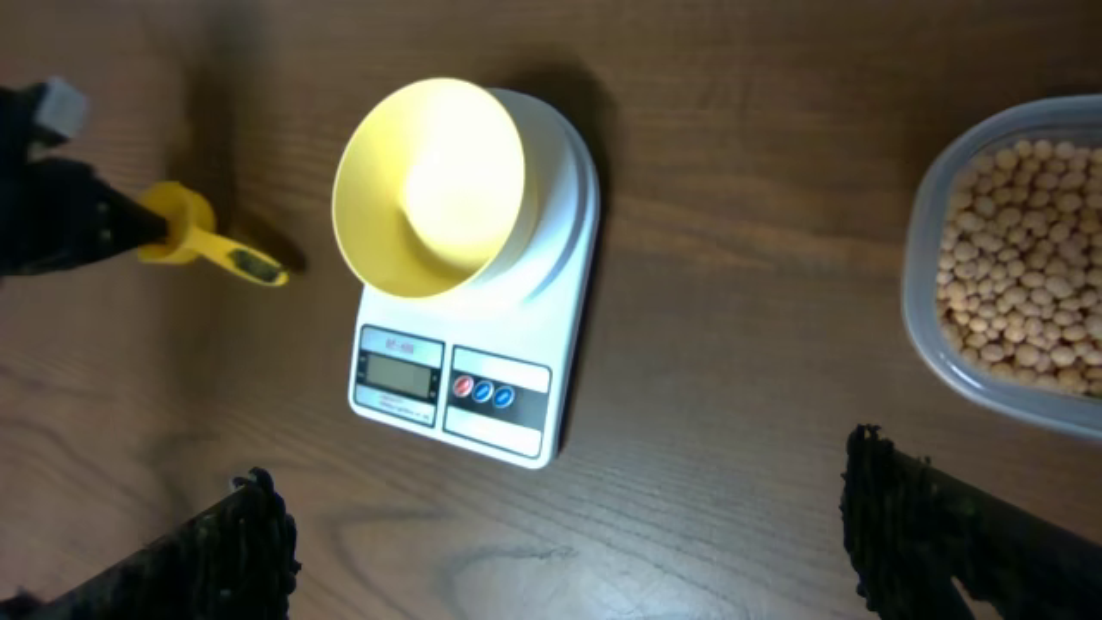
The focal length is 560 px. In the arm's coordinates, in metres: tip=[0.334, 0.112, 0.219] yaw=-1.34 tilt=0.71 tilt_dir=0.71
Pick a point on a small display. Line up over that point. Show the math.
Small display: at (400, 376)
Where the gripper would land: (702, 443)
Offset right in the image ~ -0.186 m
Offset up in the image ~ 0.039 m
Image right, in the arm's axes = (cos(yaw), sin(yaw)) = (cos(-1.34), sin(-1.34)) = (0.229, -0.973)
Image up, in the arm's axes = (-sin(yaw), cos(yaw)) = (0.973, 0.229)
Move = offset right * image right + offset up * image up = -0.186 * (0.229, -0.973) + 0.039 * (0.973, 0.229) = (-0.005, 0.190) m
Target = tip + move = (0.334, 0.112) + (-0.005, 0.190) = (0.329, 0.302) m
Distance to move = sqrt((-0.005)**2 + 0.190**2) = 0.190 m
Lined up before the move (within 0.02 m)? 0.190 >= 0.02, so no
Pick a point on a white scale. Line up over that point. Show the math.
White scale: at (460, 355)
Where the gripper would land: (702, 443)
Offset right in the image ~ -0.139 m
Offset up in the image ~ 0.049 m
Image right, in the arm's axes = (cos(yaw), sin(yaw)) = (cos(-1.34), sin(-1.34)) = (0.229, -0.973)
Image up, in the arm's axes = (-sin(yaw), cos(yaw)) = (0.973, 0.229)
Move = offset right * image right + offset up * image up = -0.139 * (0.229, -0.973) + 0.049 * (0.973, 0.229) = (0.016, 0.146) m
Target = tip + move = (0.334, 0.112) + (0.016, 0.146) = (0.350, 0.258) m
Distance to move = sqrt(0.016**2 + 0.146**2) = 0.147 m
Lined up before the move (within 0.02 m)? 0.147 >= 0.02, so no
